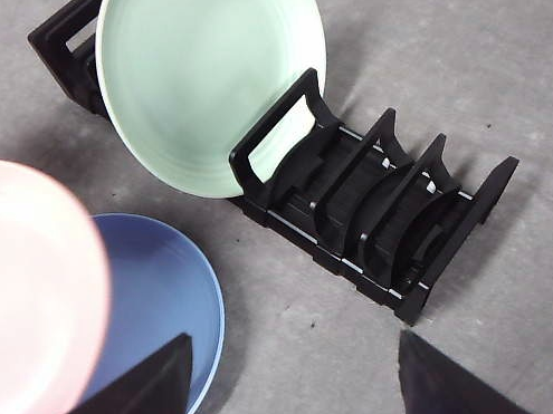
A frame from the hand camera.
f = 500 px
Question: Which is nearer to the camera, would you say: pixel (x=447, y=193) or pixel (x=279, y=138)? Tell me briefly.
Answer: Pixel (x=447, y=193) is the nearer one.

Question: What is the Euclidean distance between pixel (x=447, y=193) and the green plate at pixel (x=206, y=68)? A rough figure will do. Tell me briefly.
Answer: Straight line: 21 cm.

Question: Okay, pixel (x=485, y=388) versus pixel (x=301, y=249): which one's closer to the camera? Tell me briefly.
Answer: Pixel (x=485, y=388) is in front.

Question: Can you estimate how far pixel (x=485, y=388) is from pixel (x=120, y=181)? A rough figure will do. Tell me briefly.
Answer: Roughly 42 cm in a straight line.

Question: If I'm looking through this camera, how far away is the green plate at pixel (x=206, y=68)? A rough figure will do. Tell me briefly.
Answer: 40 cm from the camera.

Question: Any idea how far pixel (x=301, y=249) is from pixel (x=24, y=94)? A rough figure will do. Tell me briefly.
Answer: Around 34 cm, point to point.

